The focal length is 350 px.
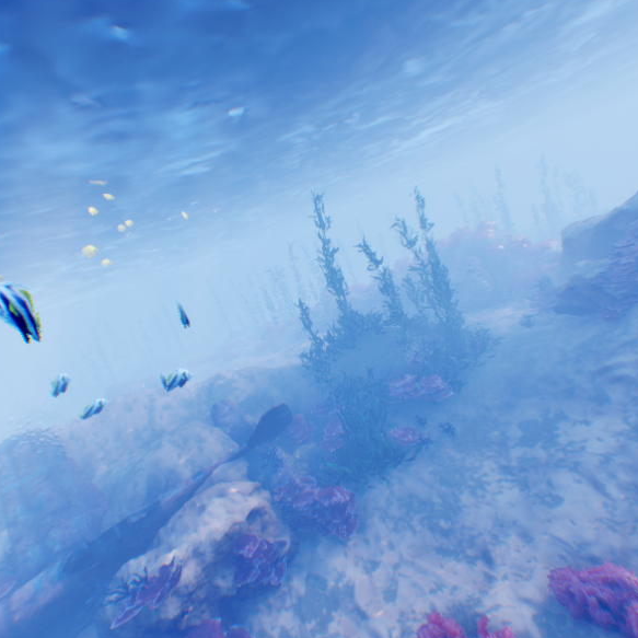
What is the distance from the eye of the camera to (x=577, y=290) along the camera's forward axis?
12796mm

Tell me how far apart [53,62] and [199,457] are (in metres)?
11.6

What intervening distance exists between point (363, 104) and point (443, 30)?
5115 mm

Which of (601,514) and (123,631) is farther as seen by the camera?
(123,631)

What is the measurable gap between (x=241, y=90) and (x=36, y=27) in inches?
250

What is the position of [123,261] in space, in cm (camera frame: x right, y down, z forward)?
(-1993, -590, 3567)

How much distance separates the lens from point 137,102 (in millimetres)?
10926

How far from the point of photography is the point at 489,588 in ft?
24.7

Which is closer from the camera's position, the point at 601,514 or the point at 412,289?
the point at 601,514

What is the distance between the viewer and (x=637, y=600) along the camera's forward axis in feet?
19.1

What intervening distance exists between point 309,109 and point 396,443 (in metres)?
14.8

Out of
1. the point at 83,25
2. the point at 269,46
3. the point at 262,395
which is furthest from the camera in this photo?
the point at 262,395

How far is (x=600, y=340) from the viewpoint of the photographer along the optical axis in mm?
11063

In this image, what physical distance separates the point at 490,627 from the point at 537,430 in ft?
17.9

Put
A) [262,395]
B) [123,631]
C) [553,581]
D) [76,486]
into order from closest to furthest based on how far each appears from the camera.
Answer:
[553,581] < [123,631] < [76,486] < [262,395]

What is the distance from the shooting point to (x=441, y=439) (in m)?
11.8

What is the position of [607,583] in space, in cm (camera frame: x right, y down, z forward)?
(510, 467, 619)

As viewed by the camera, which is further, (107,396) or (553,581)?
(107,396)

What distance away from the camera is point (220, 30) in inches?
361

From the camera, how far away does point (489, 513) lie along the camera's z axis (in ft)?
30.1

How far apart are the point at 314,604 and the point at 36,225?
2079 cm

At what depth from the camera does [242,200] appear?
28.8 meters

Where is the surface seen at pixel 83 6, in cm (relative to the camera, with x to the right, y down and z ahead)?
(-482, -641, 716)
